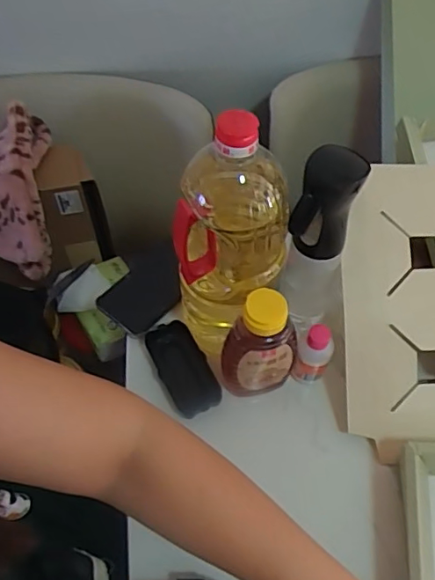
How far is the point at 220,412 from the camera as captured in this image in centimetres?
59.0

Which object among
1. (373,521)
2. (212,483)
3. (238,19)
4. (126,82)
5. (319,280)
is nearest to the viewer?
(212,483)

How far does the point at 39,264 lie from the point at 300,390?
38.9 cm

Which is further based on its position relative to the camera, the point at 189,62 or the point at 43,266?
the point at 189,62

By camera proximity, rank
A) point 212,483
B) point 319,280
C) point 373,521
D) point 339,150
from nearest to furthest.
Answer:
point 212,483, point 339,150, point 373,521, point 319,280

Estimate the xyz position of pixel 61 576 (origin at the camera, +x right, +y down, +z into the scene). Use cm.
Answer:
(-13.2, 24.3, 45.6)

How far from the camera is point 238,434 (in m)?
0.577

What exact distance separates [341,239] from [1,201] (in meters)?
0.441

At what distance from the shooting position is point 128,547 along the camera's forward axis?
0.502 metres

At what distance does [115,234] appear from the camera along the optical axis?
0.884 meters

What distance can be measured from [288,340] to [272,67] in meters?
0.514

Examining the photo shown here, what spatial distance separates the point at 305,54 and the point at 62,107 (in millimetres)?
386

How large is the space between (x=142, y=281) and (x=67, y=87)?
12.64 inches

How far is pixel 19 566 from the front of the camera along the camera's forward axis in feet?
1.411

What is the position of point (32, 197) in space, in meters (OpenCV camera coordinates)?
(-0.238, -0.119, 0.688)

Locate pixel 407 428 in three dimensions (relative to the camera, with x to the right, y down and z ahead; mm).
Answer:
(194, 141, 542)

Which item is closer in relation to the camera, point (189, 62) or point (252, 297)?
point (252, 297)

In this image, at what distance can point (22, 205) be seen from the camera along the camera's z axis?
2.256 ft

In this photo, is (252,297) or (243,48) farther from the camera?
(243,48)

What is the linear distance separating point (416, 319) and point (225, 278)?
19.9cm

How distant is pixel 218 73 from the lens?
851mm

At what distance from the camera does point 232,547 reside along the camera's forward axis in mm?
408

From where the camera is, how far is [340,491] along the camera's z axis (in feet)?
1.761
